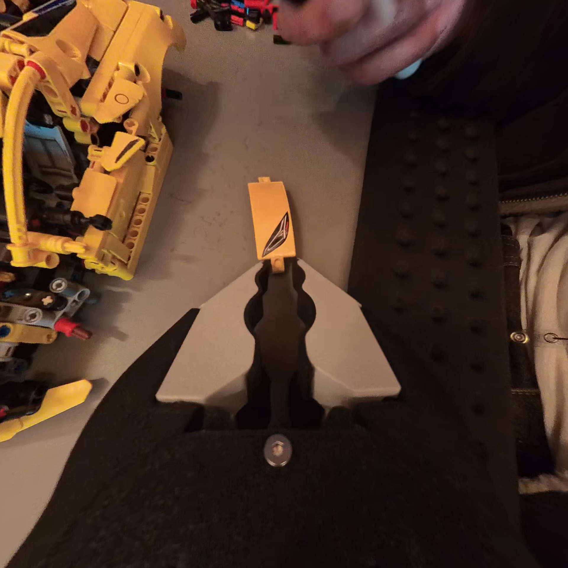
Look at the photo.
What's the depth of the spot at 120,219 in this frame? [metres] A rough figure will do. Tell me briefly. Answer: Looks like 0.13 m.
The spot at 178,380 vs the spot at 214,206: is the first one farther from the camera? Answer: No
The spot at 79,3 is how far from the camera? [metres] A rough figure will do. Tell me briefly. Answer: It's roughly 0.12 m from the lens.
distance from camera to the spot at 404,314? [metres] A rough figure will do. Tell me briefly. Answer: 0.14 m or so.
